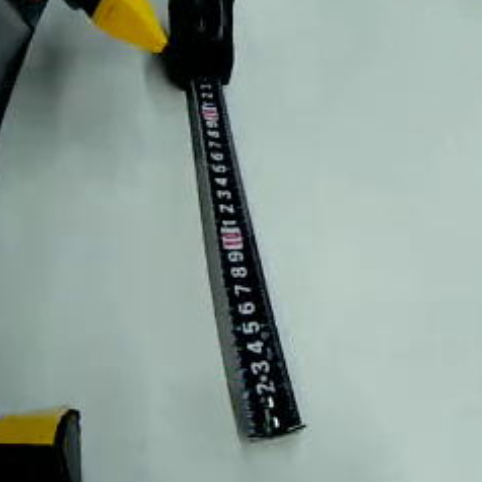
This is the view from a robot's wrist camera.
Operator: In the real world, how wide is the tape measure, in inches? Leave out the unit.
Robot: 1.0
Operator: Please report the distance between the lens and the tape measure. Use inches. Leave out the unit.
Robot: 7.8
